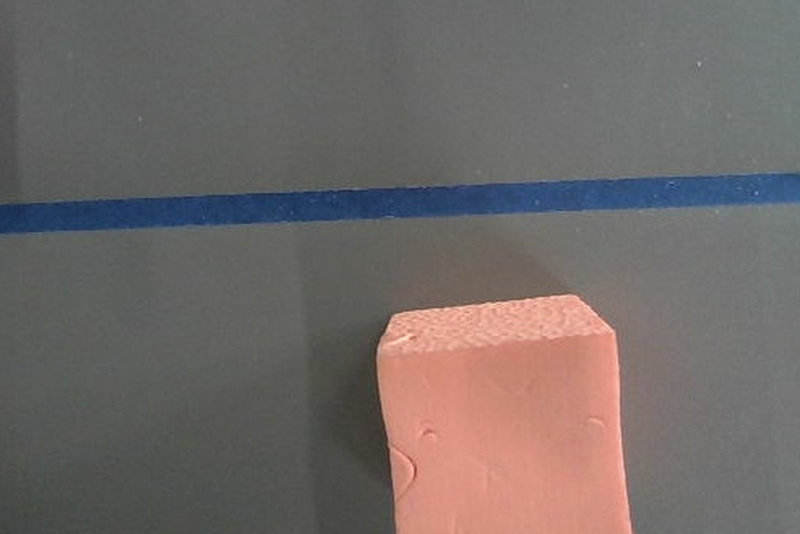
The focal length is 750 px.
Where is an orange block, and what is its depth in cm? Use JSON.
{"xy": [500, 393], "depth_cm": 18.1}
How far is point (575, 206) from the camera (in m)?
0.241
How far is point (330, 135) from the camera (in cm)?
24.4
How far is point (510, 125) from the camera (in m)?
0.242
